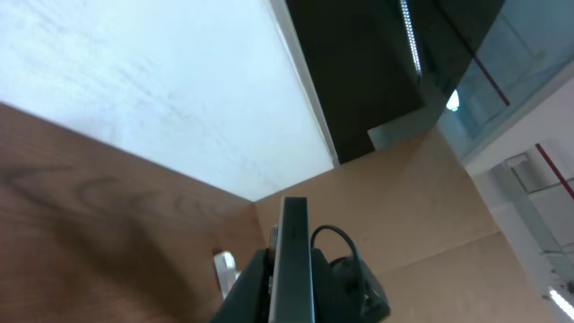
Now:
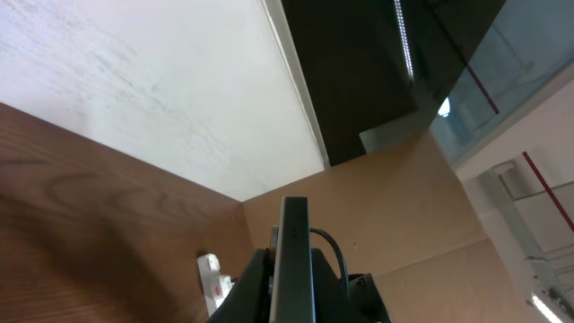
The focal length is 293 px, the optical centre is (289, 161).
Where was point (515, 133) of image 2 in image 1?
[526, 125]
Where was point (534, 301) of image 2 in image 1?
[552, 296]
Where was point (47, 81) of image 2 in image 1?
[75, 93]
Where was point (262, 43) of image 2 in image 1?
[271, 49]
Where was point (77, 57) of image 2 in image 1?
[102, 71]
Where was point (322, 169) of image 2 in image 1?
[331, 167]
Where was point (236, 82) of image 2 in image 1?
[247, 86]
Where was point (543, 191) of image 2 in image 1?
[559, 183]
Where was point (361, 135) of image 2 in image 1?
[370, 132]
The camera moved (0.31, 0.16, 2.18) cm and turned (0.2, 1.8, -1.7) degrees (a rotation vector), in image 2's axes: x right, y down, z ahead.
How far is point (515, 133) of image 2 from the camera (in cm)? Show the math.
Match in image 1: (526, 125)
Lens distortion: small
Corrected for the turn = (526, 125) rotated by (-0.2, -1.8, 1.7) degrees = (512, 134)
Disparity in x = 512 - 515 = -3 px, too small to triangulate
Depth ~ 201.2 cm
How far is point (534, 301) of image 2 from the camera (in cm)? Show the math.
Match in image 1: (552, 296)
Lens distortion: small
Corrected for the turn = (552, 296) rotated by (-0.2, -1.8, 1.7) degrees = (532, 301)
Disparity in x = 532 - 534 = -2 px, too small to triangulate
Depth ~ 270.0 cm
